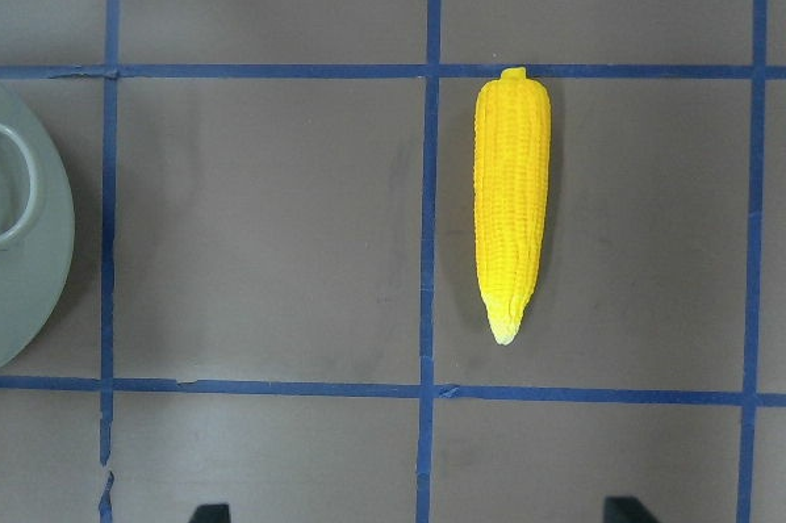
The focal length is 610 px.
<question>Which way should the corn slide to reach the farther side edge of the photo, left or right?</question>
<answer>Left</answer>
<question>Would the corn survive a crop that discards everything to the left of the gripper?</question>
<answer>Yes</answer>
